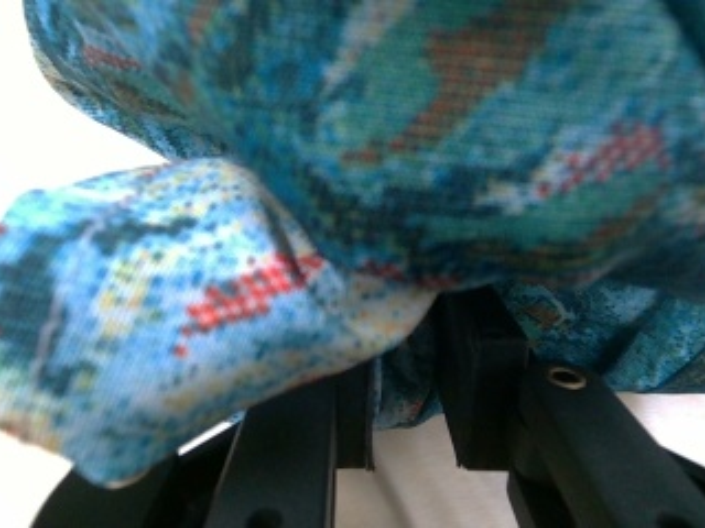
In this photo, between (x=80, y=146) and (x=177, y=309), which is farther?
(x=80, y=146)

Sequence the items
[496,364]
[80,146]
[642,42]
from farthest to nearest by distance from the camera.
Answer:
[80,146]
[496,364]
[642,42]

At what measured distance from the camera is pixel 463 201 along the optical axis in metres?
0.046

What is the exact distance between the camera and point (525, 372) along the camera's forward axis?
0.071m

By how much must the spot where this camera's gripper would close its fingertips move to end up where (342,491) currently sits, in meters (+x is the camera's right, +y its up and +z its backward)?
(-0.012, -0.054, -0.017)

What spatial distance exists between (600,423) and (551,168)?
1.40 inches

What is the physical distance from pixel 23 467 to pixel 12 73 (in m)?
0.140

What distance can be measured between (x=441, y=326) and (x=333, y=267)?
0.038m

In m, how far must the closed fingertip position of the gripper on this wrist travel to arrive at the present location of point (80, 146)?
0.127

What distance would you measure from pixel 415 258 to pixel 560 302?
0.046 m

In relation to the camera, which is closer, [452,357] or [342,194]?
[342,194]

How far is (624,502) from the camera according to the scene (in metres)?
0.048

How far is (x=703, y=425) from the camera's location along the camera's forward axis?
0.115 m

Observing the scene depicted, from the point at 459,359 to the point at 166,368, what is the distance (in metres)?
0.047

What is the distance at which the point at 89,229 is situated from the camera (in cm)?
4.6

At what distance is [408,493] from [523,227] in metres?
0.107

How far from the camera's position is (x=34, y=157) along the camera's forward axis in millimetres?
164

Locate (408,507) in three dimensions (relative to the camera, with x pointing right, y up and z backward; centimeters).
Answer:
(1.5, -6.6, -12.9)

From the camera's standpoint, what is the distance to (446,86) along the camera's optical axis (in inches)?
1.66

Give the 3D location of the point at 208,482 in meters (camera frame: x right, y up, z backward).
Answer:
(-0.019, -0.028, -0.062)

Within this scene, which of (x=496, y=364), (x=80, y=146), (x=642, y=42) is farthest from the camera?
(x=80, y=146)

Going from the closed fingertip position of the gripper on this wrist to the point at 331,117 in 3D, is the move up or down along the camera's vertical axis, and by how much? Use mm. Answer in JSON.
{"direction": "up", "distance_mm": 22}

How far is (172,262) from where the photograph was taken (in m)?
0.046

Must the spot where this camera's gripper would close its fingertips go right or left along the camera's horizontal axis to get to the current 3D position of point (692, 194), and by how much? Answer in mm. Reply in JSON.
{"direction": "right", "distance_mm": 26}

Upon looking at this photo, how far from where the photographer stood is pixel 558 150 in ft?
0.145

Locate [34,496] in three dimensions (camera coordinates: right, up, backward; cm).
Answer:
(-8.6, -6.3, -12.8)
